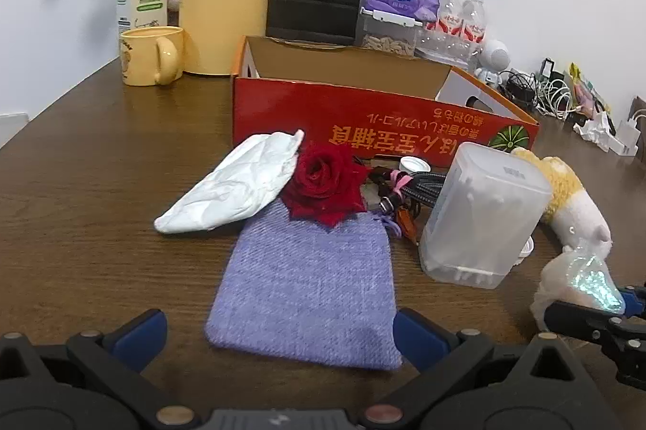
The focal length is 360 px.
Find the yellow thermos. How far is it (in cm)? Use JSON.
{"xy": [225, 1], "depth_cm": 43.1}
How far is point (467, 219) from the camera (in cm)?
18.1
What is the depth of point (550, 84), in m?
0.653
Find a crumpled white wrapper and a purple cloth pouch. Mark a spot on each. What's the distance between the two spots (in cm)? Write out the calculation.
Crumpled white wrapper: at (235, 191), depth ≈ 20.6 cm
Purple cloth pouch: at (306, 286), depth ≈ 19.7 cm
Difference in the image plane ≈ 6.7 cm
Depth difference = 20.6 - 19.7 = 0.9 cm
Distance = √(difference in the image plane² + depth difference²) = √(6.7² + 0.9²) = 6.8 cm
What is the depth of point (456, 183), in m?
0.180
